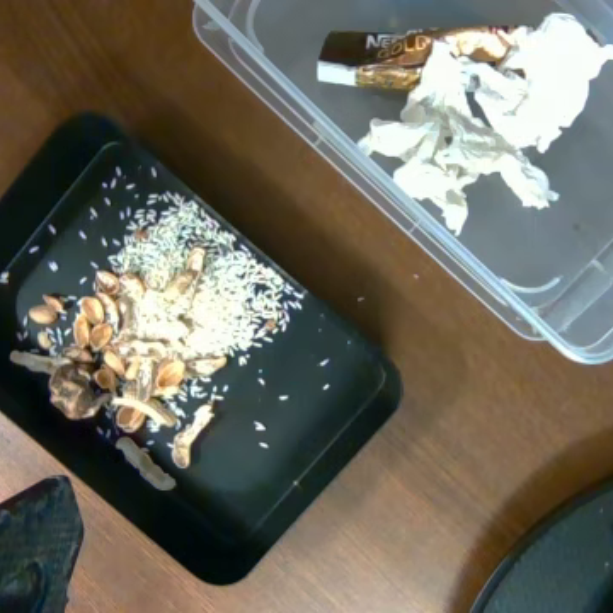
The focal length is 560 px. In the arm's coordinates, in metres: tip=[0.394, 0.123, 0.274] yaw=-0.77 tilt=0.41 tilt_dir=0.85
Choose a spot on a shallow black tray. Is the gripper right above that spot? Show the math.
Shallow black tray: at (251, 486)
Spot straight below the gripper: (360, 343)
Gap right in the picture ≈ -0.074 m
Gap up in the picture ≈ -0.101 m
Picture right, in the arm's axes = (cos(yaw), sin(yaw)) = (cos(-0.77), sin(-0.77)) = (0.718, -0.696)
Picture up, in the arm's axes = (-sin(yaw), cos(yaw)) = (0.696, 0.718)
Move = gap right × picture right + gap up × picture up = -0.074 × (0.718, -0.696) + (-0.101) × (0.696, 0.718) = (-0.123, -0.021) m
Goal = tip + move = (0.394, 0.123) + (-0.123, -0.021) = (0.271, 0.102) m
Length of the move = √((-0.123)² + (-0.021)²) = 0.125 m
Lined up (within 0.02 m)? 0.125 ≥ 0.02, so no
